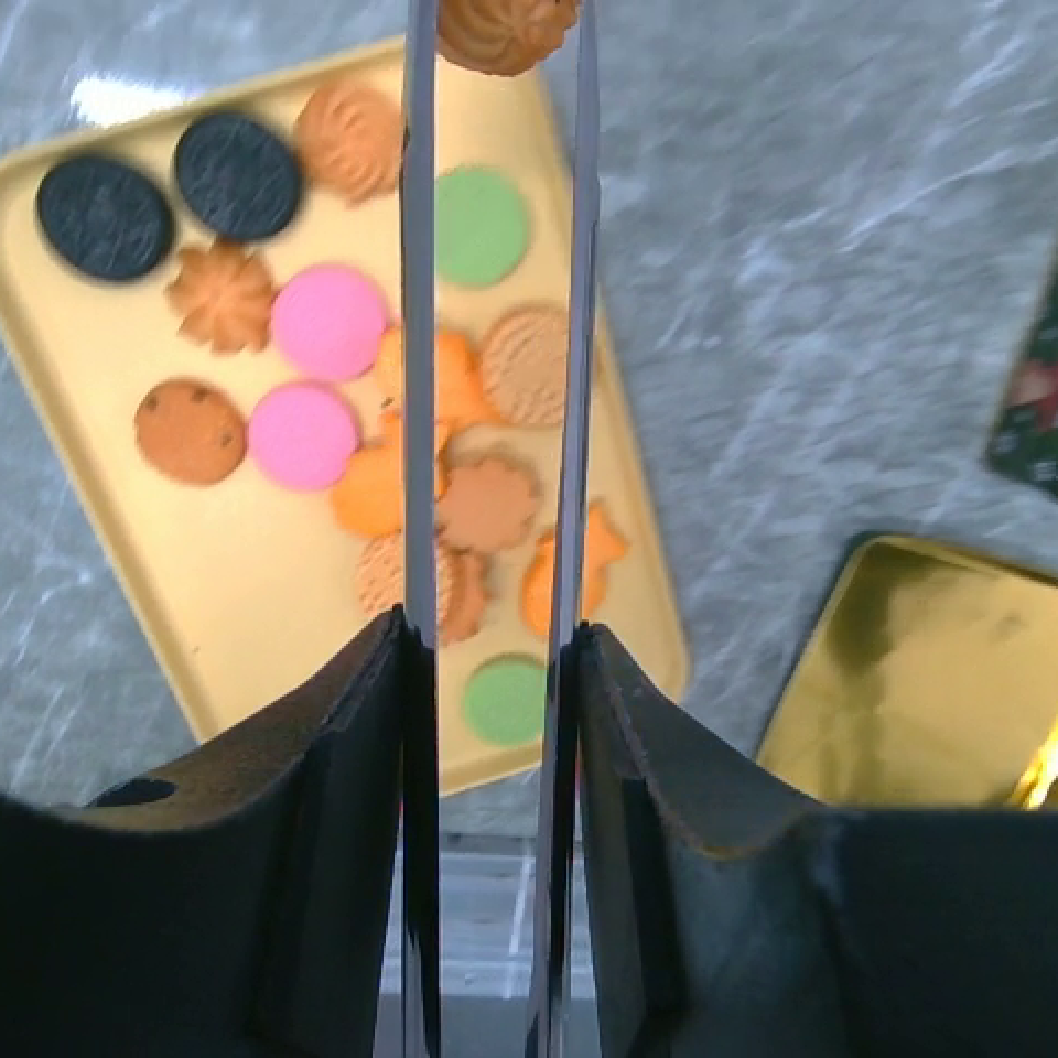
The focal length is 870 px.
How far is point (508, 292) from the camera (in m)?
0.35
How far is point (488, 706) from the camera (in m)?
0.40
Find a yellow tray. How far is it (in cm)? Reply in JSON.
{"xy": [964, 677], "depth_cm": 43.7}
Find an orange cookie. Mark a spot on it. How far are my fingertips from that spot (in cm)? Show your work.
Where the fingertips would meet: pixel (498, 637), depth ≈ 14.9 cm
Orange cookie: pixel (190, 430), depth ≈ 34.4 cm
Ahead = object depth − fingertip depth = 34.4 − 14.9 = 19.5 cm
Right of the fingertips ≈ -13.1 cm
Down from the fingertips ≈ -5.9 cm
Distance = √(ahead² + right² + down²) = √(19.5² + (-13.1)² + (-5.9)²) = 24.2 cm
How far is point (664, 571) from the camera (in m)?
0.39
